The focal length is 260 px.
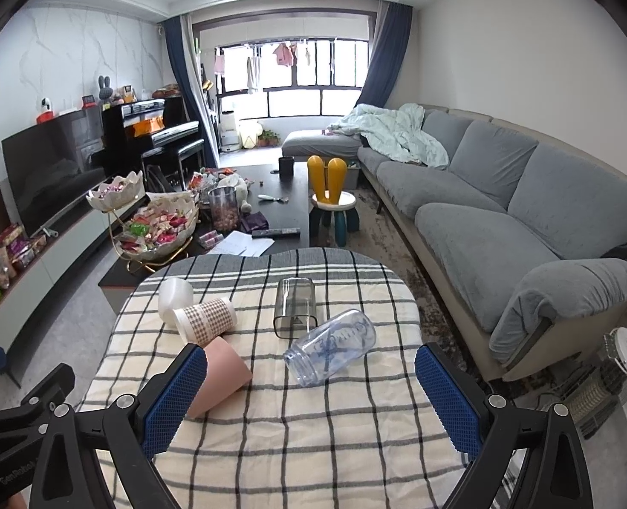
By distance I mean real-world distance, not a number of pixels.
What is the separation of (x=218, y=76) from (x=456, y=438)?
4953 mm

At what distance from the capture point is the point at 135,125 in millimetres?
1808

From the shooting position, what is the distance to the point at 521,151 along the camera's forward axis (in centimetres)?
108.3

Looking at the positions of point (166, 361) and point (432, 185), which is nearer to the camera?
point (166, 361)

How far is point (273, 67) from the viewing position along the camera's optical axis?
367.6 cm

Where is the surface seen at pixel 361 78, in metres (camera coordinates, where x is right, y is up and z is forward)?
(0.869, 3.197, 3.918)

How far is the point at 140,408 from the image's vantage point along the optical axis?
59mm

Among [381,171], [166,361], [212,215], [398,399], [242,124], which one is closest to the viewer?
[398,399]

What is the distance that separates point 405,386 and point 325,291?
23.6 cm

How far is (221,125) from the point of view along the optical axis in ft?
13.486

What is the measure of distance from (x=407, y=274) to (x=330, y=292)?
963mm

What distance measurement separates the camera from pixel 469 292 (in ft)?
2.345

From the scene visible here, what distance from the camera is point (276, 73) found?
12.349ft

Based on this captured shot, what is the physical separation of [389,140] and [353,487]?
2.276m

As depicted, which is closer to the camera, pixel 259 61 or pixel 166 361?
pixel 166 361

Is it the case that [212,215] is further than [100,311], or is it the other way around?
[100,311]

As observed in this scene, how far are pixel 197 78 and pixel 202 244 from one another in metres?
3.141

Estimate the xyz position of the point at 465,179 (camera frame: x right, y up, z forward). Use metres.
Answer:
(1.025, 0.522, 1.512)

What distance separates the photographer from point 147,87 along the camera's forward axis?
2.257 meters

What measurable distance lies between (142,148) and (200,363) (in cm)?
251.5

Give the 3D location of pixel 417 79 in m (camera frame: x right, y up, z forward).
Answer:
(1.337, 2.284, 2.633)

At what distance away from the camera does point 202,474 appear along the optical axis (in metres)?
0.211

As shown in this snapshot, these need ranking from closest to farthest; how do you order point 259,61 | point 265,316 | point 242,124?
point 265,316 < point 259,61 < point 242,124
